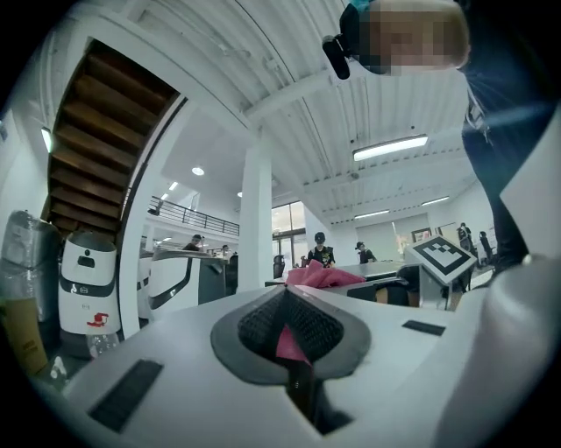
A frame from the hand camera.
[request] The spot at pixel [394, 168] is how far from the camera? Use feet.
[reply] 6.8 feet
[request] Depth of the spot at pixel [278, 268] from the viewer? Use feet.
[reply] 7.8 feet
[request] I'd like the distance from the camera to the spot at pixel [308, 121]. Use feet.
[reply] 4.8 feet
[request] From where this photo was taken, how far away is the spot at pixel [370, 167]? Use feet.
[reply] 7.5 feet
